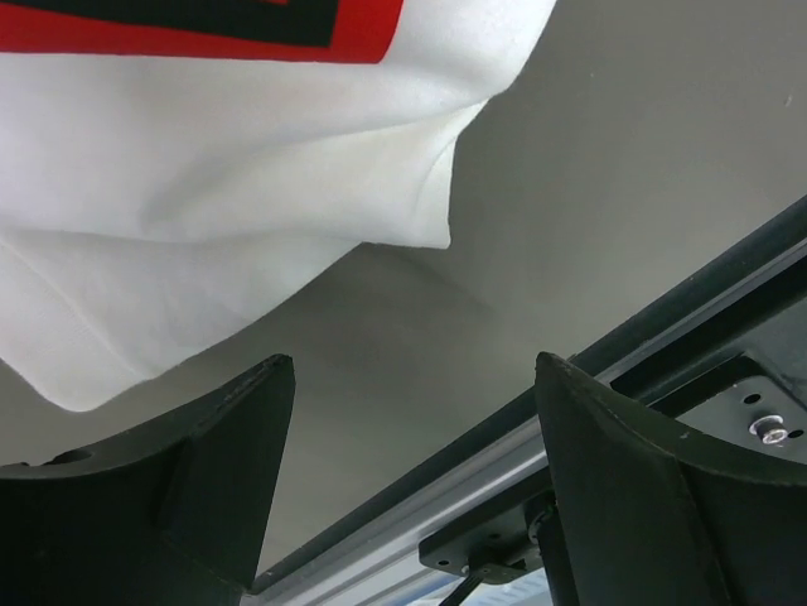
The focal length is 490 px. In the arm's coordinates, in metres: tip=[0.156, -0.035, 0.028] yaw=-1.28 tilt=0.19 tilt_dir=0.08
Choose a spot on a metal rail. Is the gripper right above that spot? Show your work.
Metal rail: pixel (505, 442)
Going straight down, the gripper lands at: (410, 317)
Error right in the image ≈ 0.044 m
Error up in the image ≈ -0.090 m
Image right, in the arm's axes = (cos(yaw), sin(yaw)) = (cos(-1.28), sin(-1.28)) = (0.287, -0.958)
Image up, in the arm's axes = (-sin(yaw), cos(yaw)) = (0.958, 0.287)
Move = error right × image right + error up × image up = 0.044 × (0.287, -0.958) + (-0.090) × (0.958, 0.287) = (-0.074, -0.068) m
Target = tip + move = (0.156, -0.035) + (-0.074, -0.068) = (0.082, -0.103) m
Length of the move = √((-0.074)² + (-0.068)²) = 0.100 m
Lined up (within 0.02 m)? 0.100 ≥ 0.02, so no
